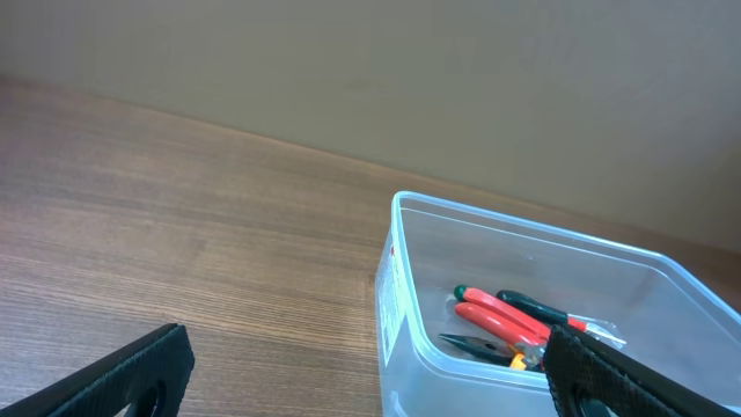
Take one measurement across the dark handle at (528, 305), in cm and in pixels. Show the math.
Real size ~ 7.3 cm
Edge pixels: (498, 293), (567, 322)
Size in pixels = sqrt((567 - 498)**2 + (322 - 293)**2) = 75 px
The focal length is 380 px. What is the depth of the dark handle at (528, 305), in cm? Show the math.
Depth = focal length * real size / size in pixels = 380 * 7.3 / 75 = 37.0 cm
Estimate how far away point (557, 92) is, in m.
0.575
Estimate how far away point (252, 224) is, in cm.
40.0
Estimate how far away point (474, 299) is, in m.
0.347
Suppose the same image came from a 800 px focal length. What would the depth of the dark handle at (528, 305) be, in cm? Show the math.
Depth = focal length * real size / size in pixels = 800 * 7.3 / 75 = 77.9 cm
